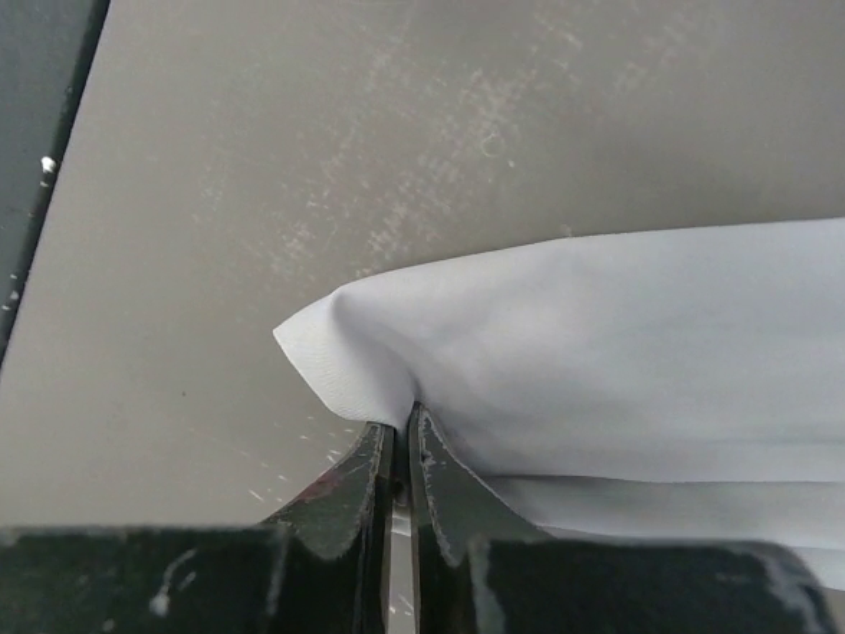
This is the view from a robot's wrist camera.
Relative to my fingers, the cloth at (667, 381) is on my right.
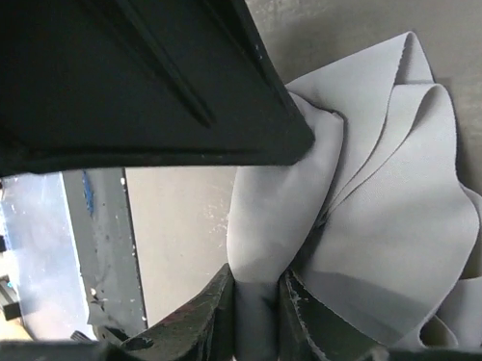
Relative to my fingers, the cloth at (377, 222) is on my right.
